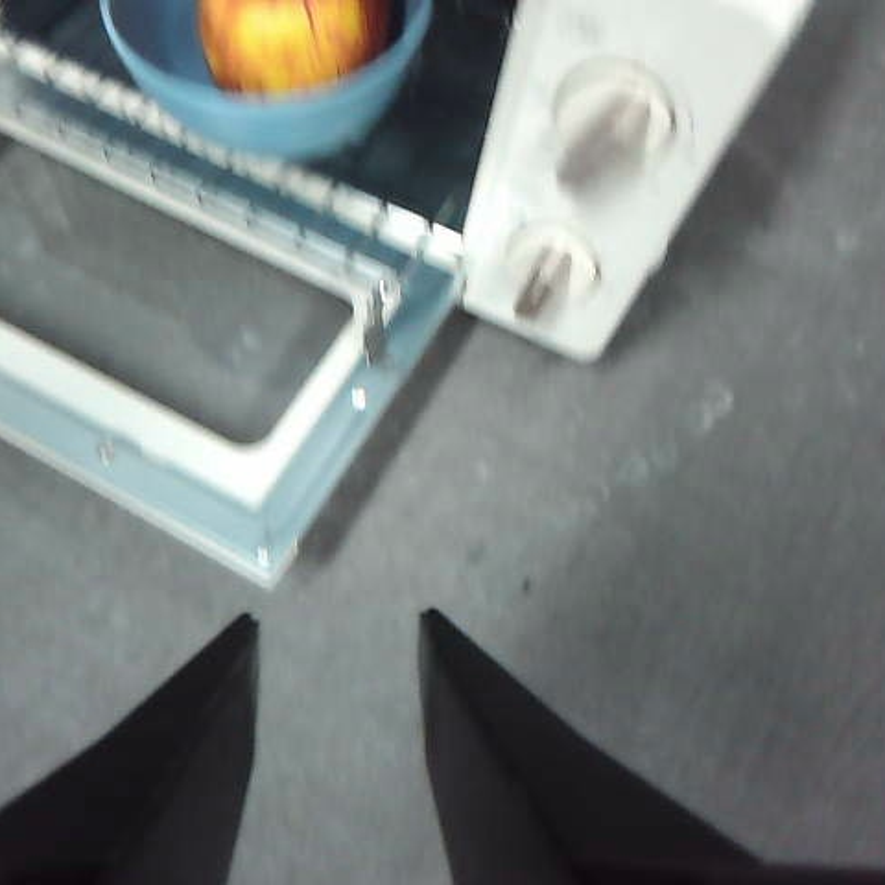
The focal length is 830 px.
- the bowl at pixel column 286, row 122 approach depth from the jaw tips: 8.3 inches
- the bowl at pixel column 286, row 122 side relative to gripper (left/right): left
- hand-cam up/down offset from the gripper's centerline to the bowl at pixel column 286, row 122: up by 2.8 inches
